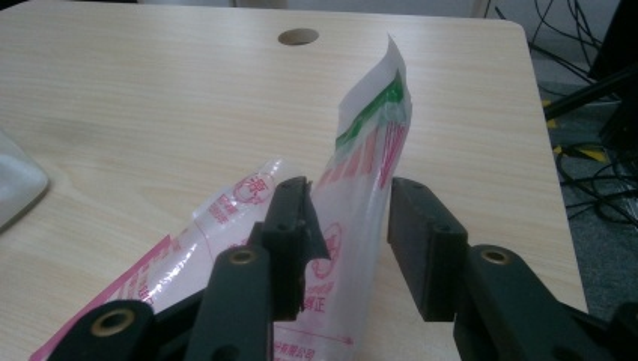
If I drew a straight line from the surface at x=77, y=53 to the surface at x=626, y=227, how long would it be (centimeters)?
135.1

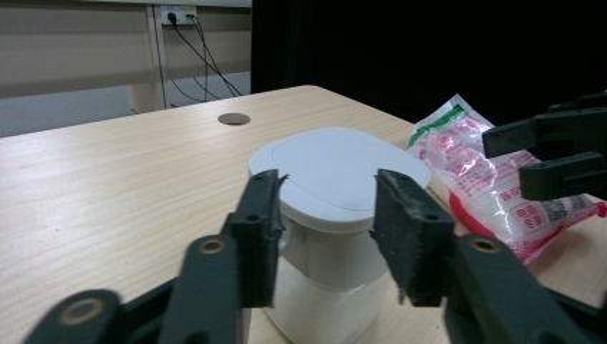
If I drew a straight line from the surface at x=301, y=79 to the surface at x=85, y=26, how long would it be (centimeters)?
91.5

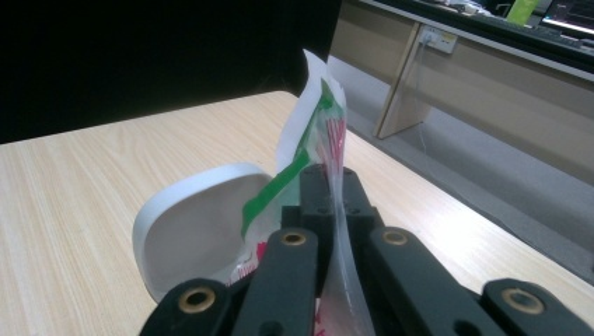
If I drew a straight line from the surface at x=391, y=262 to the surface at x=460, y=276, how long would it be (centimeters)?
34.5

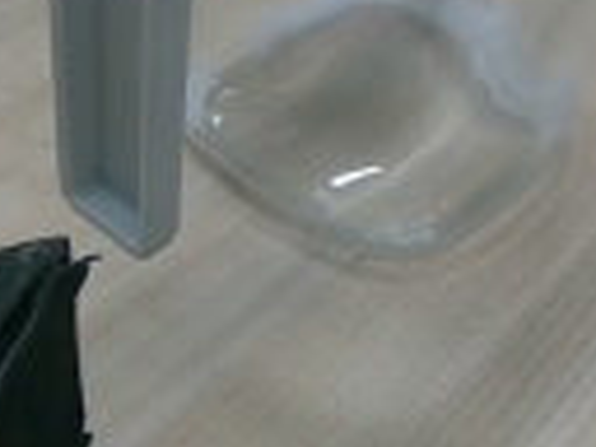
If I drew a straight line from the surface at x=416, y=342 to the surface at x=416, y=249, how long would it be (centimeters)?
2.2

